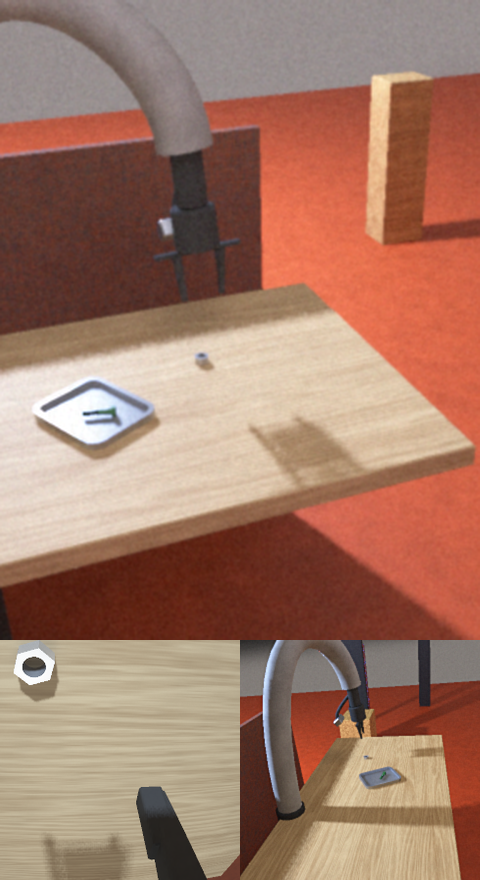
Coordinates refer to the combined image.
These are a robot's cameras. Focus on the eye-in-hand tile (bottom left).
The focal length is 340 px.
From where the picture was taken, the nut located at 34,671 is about 16.8 cm away.
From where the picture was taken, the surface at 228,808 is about 30.9 cm away.
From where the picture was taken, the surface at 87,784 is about 24.7 cm away.
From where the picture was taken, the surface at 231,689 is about 20.6 cm away.
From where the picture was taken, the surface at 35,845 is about 30.0 cm away.
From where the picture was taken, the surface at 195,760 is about 24.8 cm away.
